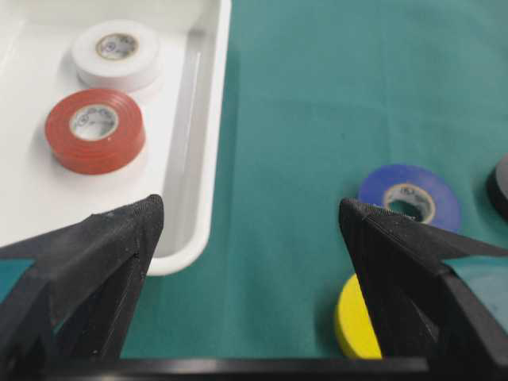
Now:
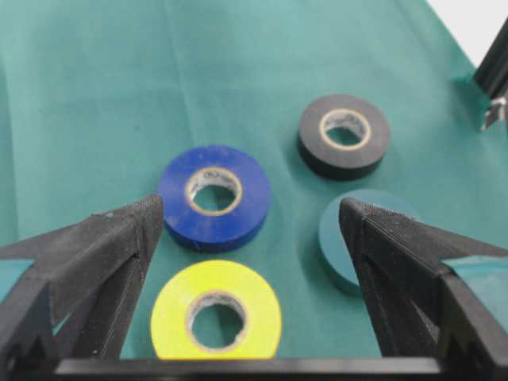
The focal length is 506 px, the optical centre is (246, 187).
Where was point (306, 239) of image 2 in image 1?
hidden
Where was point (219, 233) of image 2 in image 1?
hidden
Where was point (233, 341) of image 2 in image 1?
hidden
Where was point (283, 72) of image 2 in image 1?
[482, 119]
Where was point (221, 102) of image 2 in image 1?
[421, 132]
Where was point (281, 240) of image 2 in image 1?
hidden
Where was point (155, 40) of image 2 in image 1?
[368, 65]
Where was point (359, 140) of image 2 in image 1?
out of view
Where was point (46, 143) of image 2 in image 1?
[263, 129]
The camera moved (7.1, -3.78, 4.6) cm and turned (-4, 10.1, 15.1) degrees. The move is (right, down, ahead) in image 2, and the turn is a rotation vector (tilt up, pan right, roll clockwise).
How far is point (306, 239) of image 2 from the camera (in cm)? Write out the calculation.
In image 1: hidden, so can't triangulate
Estimated depth ≈ 34.1 cm
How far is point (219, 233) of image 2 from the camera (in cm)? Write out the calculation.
In image 1: hidden, so can't triangulate
Estimated depth ≈ 32.1 cm
